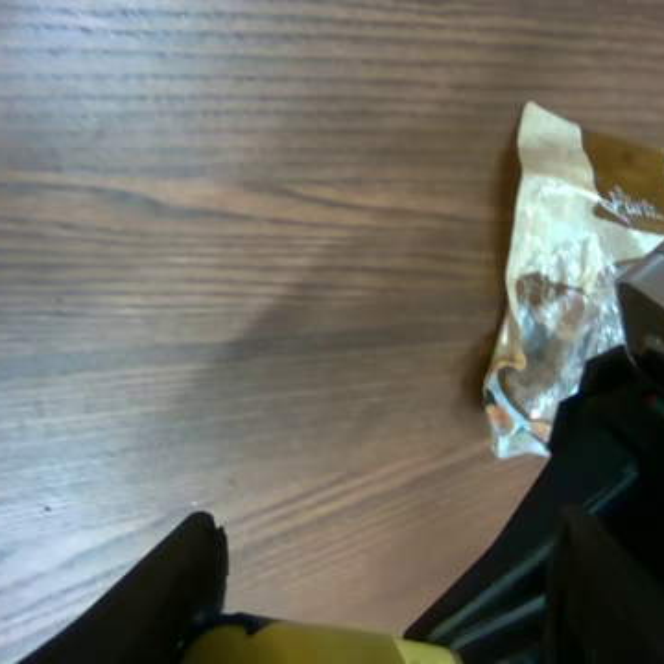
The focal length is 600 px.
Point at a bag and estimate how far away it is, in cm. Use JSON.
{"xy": [581, 240], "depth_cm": 33.3}
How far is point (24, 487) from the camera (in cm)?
25.4
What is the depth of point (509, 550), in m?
0.15
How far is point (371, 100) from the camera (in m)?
0.27
